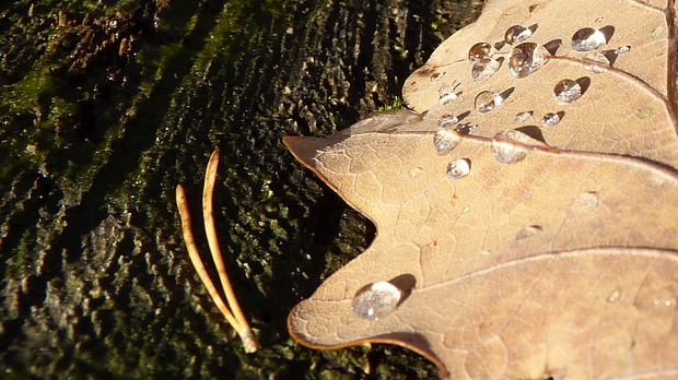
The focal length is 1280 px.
<question>Is the separation between the pine needle near <214, 249> and the camera under 40 cm? (Y/N)</question>
<answer>Y</answer>
<question>Work out how far point <196, 178> is from the camera's viewpoint. Use cm.</question>
<answer>roughly 27.1 cm</answer>
<question>Find the depth of point <604, 270>. Use cm.</question>
<answer>roughly 22.6 cm</answer>
<question>Estimate depth: point <549, 202>. Use cm.</question>
<answer>roughly 24.0 cm</answer>
<question>Quick one: depth of point <584, 298> in cm?</question>
<answer>roughly 22.4 cm</answer>
